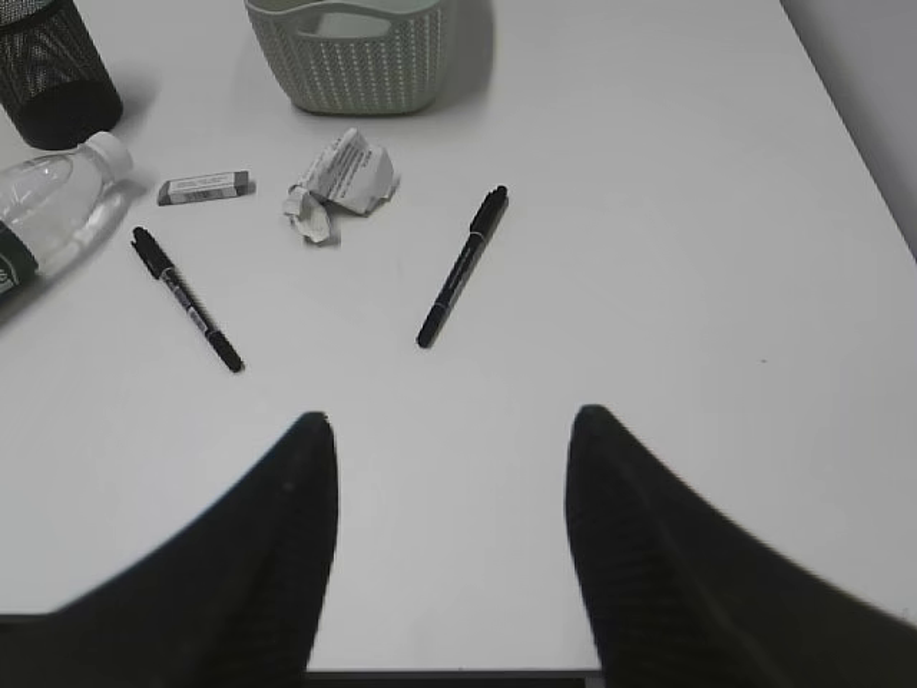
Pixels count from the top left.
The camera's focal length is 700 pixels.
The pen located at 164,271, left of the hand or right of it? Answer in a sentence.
To reach the pen located at 164,271, the hand has to go left.
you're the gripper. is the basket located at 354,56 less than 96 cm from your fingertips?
yes
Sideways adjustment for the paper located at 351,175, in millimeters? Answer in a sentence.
To line the gripper up with the paper located at 351,175, it needs to move 61 mm left.
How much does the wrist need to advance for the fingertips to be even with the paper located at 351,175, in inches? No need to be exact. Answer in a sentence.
The approach-axis offset between the TCP and the paper located at 351,175 is 14 in.
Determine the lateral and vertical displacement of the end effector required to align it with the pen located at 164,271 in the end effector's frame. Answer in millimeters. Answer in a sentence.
The alignment correction needed for the pen located at 164,271 in gripper coordinates is 175 mm left and 83 mm down.
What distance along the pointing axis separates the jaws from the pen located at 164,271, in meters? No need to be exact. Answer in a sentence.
Measured along the approach axis, the fingertips are short of the pen located at 164,271 by 0.32 m.
